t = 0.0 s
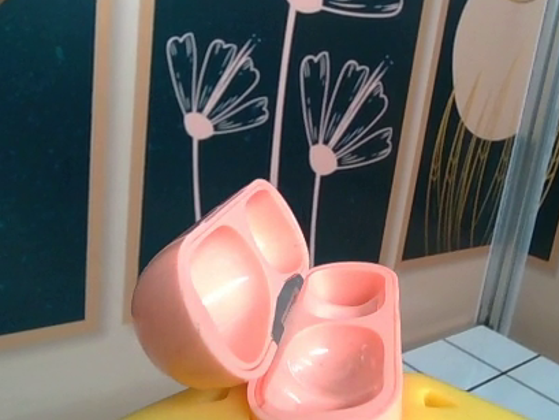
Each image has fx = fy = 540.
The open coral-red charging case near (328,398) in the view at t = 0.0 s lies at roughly 3 inches from the camera.
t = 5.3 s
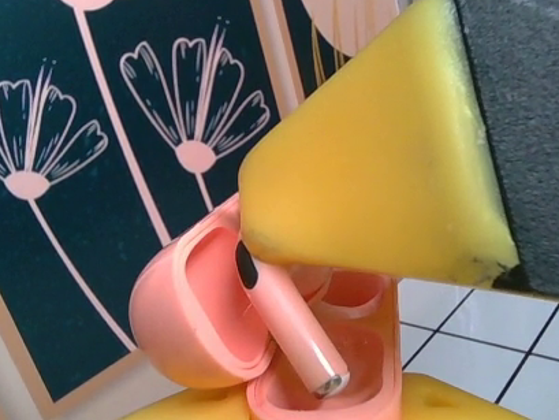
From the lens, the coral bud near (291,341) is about 3 inches away.
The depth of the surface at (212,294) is 3 inches.
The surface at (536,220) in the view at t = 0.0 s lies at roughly 31 inches from the camera.
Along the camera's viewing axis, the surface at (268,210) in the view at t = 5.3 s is 3 inches out.
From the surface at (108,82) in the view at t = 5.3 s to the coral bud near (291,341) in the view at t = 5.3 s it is 16 inches.
